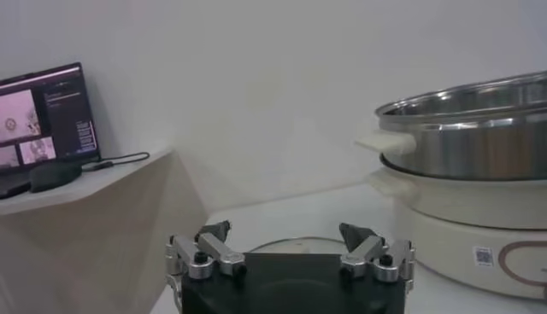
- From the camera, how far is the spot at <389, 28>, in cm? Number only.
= 67.1
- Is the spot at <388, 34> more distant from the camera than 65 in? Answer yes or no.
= No.
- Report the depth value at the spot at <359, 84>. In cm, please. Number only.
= 70.2
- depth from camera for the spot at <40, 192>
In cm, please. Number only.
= 46.4
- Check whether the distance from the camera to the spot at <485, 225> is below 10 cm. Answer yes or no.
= No.
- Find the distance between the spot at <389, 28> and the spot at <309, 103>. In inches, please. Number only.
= 10.1
